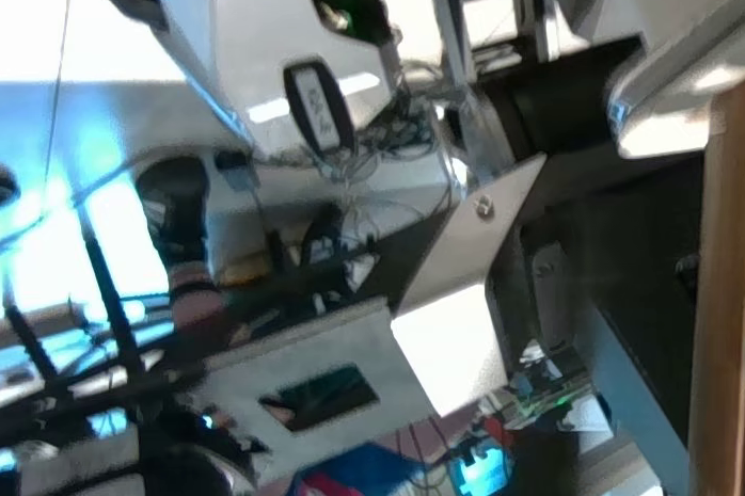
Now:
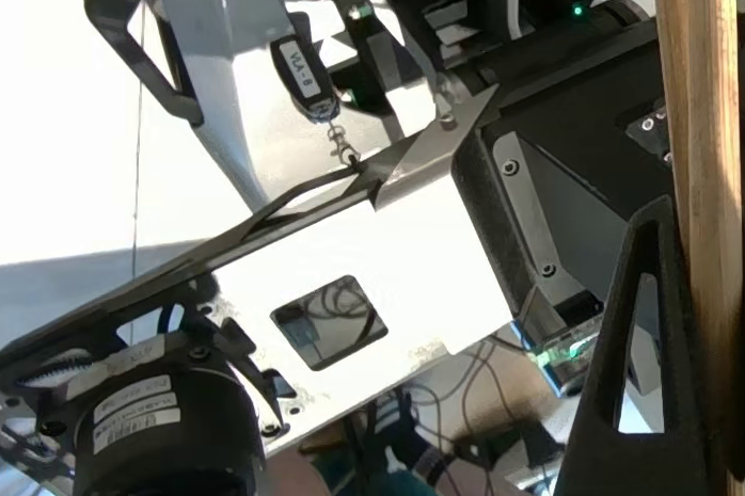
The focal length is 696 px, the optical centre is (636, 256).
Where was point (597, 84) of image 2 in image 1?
[657, 198]
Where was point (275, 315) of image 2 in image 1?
[263, 398]
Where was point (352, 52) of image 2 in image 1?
out of view
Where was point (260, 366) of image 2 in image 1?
[240, 438]
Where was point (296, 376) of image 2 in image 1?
[274, 439]
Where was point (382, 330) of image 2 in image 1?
[372, 399]
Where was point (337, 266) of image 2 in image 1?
[341, 358]
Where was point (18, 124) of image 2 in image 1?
out of view
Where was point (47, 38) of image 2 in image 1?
out of view
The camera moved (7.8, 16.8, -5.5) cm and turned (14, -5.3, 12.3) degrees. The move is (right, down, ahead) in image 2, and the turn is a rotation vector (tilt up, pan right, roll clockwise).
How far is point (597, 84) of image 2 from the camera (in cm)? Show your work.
Match in image 1: (657, 198)
Lens distortion: small
Without the rotation = (657, 198) rotated by (-14, 5.3, -12.3) degrees = (727, 358)
Shift in y = 358 - 84 = 274 px
Pixels from centre = 358 - 256 = 102 px
Depth = (focal length * move down - pixels from centre * move ahead) / shift = (696 * 16.8 - 102 * (-5.5)) / 274 = (11692.8 - (-561)) / 274 = 12253.8 / 274 = 44.7 cm
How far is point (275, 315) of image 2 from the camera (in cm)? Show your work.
Match in image 1: (263, 398)
Lens distortion: small
Without the rotation = (263, 398) rotated by (-14, 5.3, -12.3) degrees = (369, 653)
Shift in y = 653 - 315 = 338 px
Pixels from centre = 653 - 256 = 397 px
Depth = (focal length * move down - pixels from centre * move ahead) / shift = (696 * 16.8 - 397 * (-5.5)) / 338 = (11692.8 - (-2183.5)) / 338 = 13876.3 / 338 = 41.1 cm
